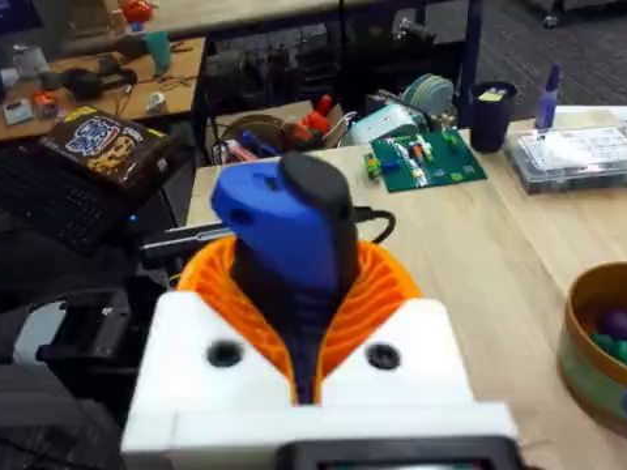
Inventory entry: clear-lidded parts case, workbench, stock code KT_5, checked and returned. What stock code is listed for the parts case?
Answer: The stock code listed for the parts case is KT_5.
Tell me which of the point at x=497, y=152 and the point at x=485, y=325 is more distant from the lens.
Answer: The point at x=497, y=152
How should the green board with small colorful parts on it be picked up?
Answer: Hold it gently by its edges so the small parts on top aren't disturbed.
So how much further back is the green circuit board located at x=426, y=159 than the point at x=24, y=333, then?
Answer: 49.5 cm
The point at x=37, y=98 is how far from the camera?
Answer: 148.5 cm
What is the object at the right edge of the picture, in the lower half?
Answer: a round bowl-like container
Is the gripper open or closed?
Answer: The gripper looks closed, with its fingers brought together.
